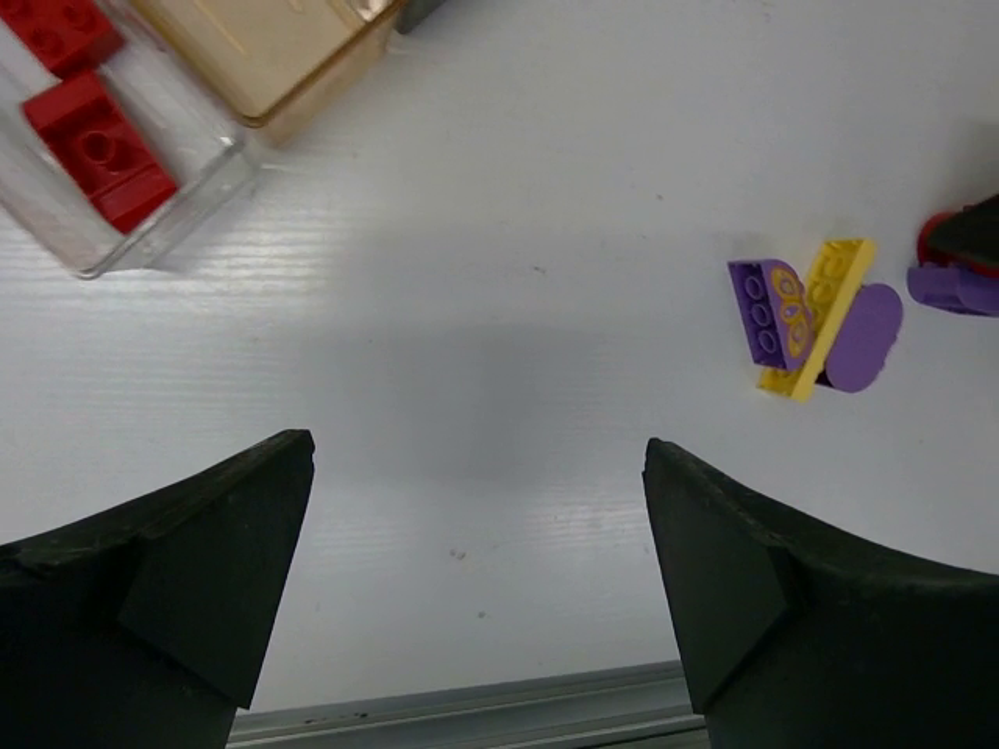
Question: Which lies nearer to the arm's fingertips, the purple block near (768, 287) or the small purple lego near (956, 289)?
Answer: purple block

